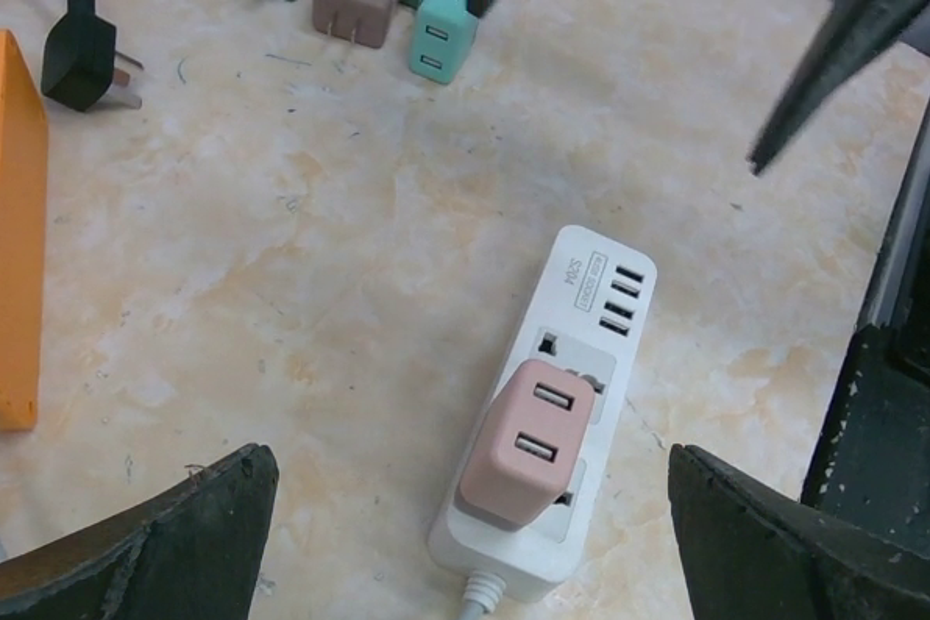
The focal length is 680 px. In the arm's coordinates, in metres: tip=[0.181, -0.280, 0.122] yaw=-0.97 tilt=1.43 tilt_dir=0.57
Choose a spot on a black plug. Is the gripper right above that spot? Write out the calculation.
Black plug: pixel (85, 81)
Spot straight below the gripper: (413, 588)
Gap right in the image ≈ -0.157 m
Gap up in the image ≈ 0.200 m
Image right, in the arm's axes = (cos(yaw), sin(yaw)) = (cos(-0.97), sin(-0.97)) = (0.565, -0.825)
Image up, in the arm's axes = (-sin(yaw), cos(yaw)) = (0.825, 0.565)
Move = gap right · image right + gap up · image up = -0.157 · (0.565, -0.825) + 0.200 · (0.825, 0.565) = (0.076, 0.243) m
Target = tip + move = (0.181, -0.280) + (0.076, 0.243) = (0.257, -0.037) m
Distance to move = √(0.076² + 0.243²) = 0.255 m
Lined up (within 0.02 m)? 0.255 ≥ 0.02, so no
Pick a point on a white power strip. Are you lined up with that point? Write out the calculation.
White power strip: pixel (581, 331)
Spot straight below the gripper: (413, 588)
Gap right in the image ≈ 0.060 m
Gap up in the image ≈ 0.096 m
Image right, in the arm's axes = (cos(yaw), sin(yaw)) = (cos(-0.97), sin(-0.97)) = (0.565, -0.825)
Image up, in the arm's axes = (-sin(yaw), cos(yaw)) = (0.825, 0.565)
Move = gap right · image right + gap up · image up = 0.060 · (0.565, -0.825) + 0.096 · (0.825, 0.565) = (0.113, 0.005) m
Target = tip + move = (0.181, -0.280) + (0.113, 0.005) = (0.294, -0.275) m
Distance to move = √(0.113² + 0.005²) = 0.113 m
Lined up (within 0.02 m)? 0.113 ≥ 0.02, so no
